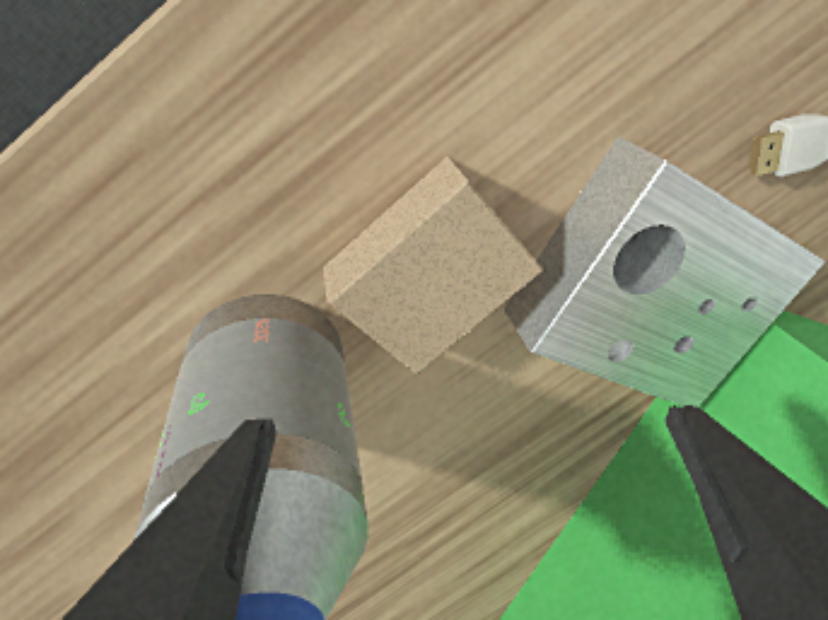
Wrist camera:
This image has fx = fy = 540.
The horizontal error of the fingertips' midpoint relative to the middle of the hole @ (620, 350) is 77 mm.
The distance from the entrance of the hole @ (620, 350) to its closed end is 4 mm.
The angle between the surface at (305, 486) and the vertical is 31 deg.
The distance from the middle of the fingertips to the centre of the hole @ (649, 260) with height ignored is 75 mm.
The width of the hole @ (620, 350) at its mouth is 10 mm.
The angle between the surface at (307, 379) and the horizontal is 90 deg.
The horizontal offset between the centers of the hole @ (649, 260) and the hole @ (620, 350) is 36 mm.
